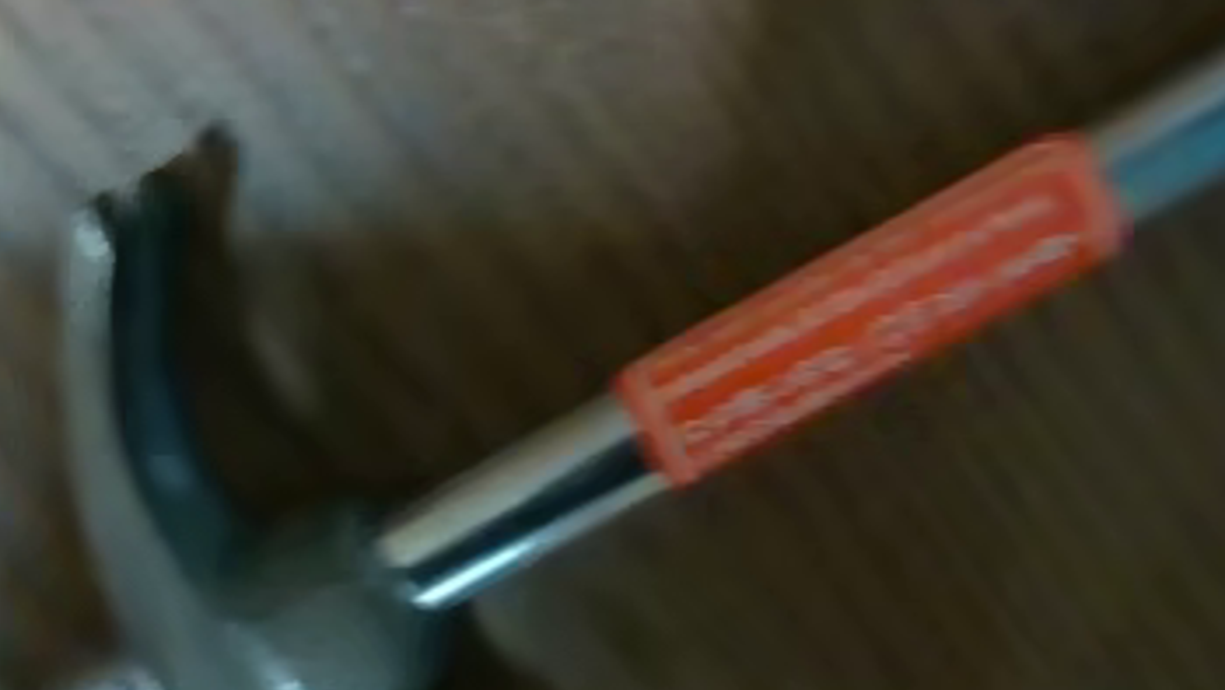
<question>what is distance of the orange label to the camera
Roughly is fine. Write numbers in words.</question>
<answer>Eight centimetres</answer>
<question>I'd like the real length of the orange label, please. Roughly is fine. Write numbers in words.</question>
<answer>Four centimetres</answer>
